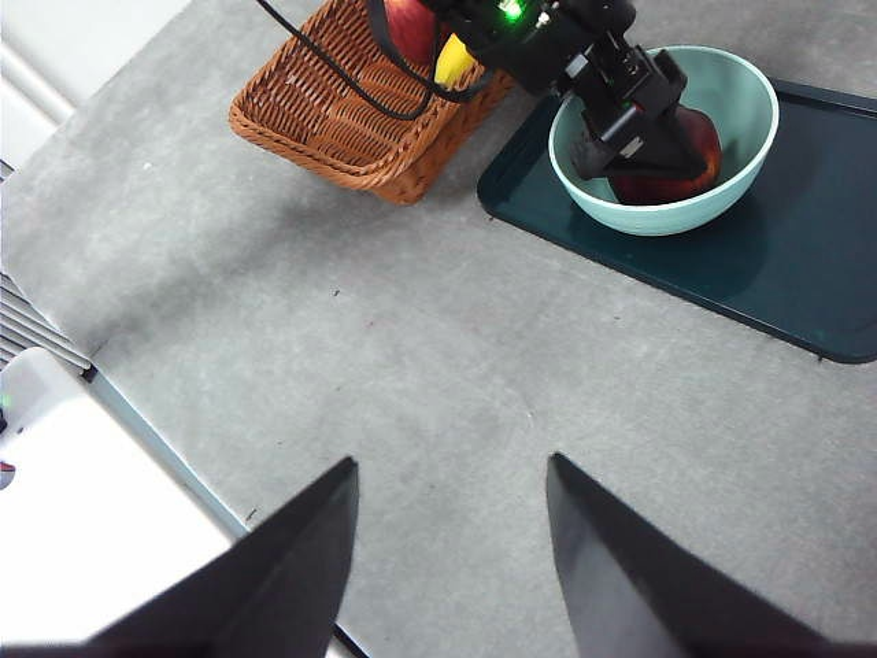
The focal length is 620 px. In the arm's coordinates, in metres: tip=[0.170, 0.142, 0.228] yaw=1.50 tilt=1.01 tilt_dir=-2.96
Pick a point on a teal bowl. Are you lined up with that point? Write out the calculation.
Teal bowl: pixel (729, 89)
Going straight down, the gripper lands at: (614, 627)
Error right in the picture ≈ 0.110 m
Error up in the picture ≈ 0.263 m
Picture right, in the arm's axes = (cos(yaw), sin(yaw)) = (cos(1.50), sin(1.50)) = (0.071, 0.997)
Picture up, in the arm's axes = (-sin(yaw), cos(yaw)) = (-0.997, 0.071)
Move = error right × picture right + error up × picture up = 0.110 × (0.071, 0.997) + 0.263 × (-0.997, 0.071) = (-0.254, 0.128) m
New position = tip + move = (0.170, 0.142) + (-0.254, 0.128) = (-0.084, 0.270) m
Distance to move = √((-0.254)² + 0.128²) = 0.284 m
Lined up (within 0.02 m)? 0.284 ≥ 0.02, so no
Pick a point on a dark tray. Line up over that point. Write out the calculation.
Dark tray: pixel (784, 263)
Going straight down, the gripper lands at: (614, 627)
Error right in the picture ≈ 0.116 m
Error up in the picture ≈ 0.174 m
Picture right, in the arm's axes = (cos(yaw), sin(yaw)) = (cos(1.50), sin(1.50)) = (0.071, 0.997)
Picture up, in the arm's axes = (-sin(yaw), cos(yaw)) = (-0.997, 0.071)
Move = error right × picture right + error up × picture up = 0.116 × (0.071, 0.997) + 0.174 × (-0.997, 0.071) = (-0.165, 0.128) m
New position = tip + move = (0.170, 0.142) + (-0.165, 0.128) = (0.005, 0.270) m
Distance to move = √((-0.165)² + 0.128²) = 0.209 m
Lined up before moving (within 0.02 m)? 0.209 ≥ 0.02, so no
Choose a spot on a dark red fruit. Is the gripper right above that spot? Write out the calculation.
Dark red fruit: pixel (635, 191)
Going straight down, the gripper lands at: (614, 627)
Error right in the picture ≈ 0.049 m
Error up in the picture ≈ 0.223 m
Picture right, in the arm's axes = (cos(yaw), sin(yaw)) = (cos(1.50), sin(1.50)) = (0.071, 0.997)
Picture up, in the arm's axes = (-sin(yaw), cos(yaw)) = (-0.997, 0.071)
Move = error right × picture right + error up × picture up = 0.049 × (0.071, 0.997) + 0.223 × (-0.997, 0.071) = (-0.219, 0.065) m
New position = tip + move = (0.170, 0.142) + (-0.219, 0.065) = (-0.049, 0.207) m
Distance to move = √((-0.219)² + 0.065²) = 0.228 m
Lined up (within 0.02 m)? 0.228 ≥ 0.02, so no
